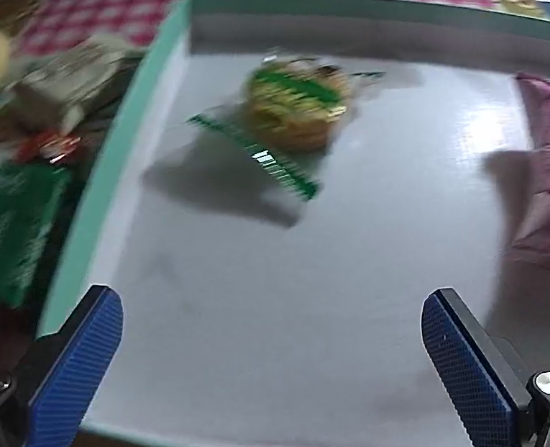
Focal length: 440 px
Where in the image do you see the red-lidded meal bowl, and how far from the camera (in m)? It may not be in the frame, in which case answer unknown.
unknown
Find the teal-rimmed white tray and give the pixel. It may not be in the frame, in which case answer unknown.
x=144, y=109
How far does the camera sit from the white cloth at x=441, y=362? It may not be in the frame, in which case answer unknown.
unknown
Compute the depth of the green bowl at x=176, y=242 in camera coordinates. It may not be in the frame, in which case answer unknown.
unknown
